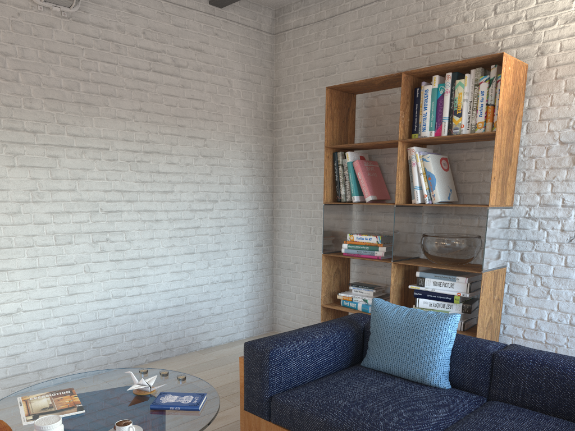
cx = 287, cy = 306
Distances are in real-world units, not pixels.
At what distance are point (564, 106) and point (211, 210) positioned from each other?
2.73 meters

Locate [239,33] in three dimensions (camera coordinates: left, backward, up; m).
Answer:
(0.41, -4.23, 2.36)

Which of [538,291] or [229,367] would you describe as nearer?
[538,291]

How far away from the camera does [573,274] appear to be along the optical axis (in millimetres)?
3040

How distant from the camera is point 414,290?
343cm

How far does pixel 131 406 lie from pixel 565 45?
317 centimetres

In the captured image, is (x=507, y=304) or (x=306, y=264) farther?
(x=306, y=264)

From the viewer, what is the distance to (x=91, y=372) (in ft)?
8.97

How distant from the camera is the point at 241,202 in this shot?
454 centimetres

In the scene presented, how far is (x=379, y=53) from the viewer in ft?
12.3

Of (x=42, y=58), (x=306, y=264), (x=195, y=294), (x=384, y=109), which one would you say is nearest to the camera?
(x=42, y=58)

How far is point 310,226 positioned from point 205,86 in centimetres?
148

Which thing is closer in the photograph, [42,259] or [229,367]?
[42,259]

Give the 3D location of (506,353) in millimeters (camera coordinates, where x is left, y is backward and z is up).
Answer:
(-1078, -2407, -232)

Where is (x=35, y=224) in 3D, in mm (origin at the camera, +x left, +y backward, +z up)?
(1715, -3325, 561)

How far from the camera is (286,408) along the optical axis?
242 cm

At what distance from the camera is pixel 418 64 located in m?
3.56

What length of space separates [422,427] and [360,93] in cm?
277

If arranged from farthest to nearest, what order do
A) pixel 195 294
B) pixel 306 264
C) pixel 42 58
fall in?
pixel 306 264
pixel 195 294
pixel 42 58

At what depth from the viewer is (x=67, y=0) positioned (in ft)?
10.2

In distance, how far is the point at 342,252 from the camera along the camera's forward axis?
404 centimetres

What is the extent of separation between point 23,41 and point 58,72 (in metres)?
0.25

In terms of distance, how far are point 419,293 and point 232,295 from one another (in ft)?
6.25
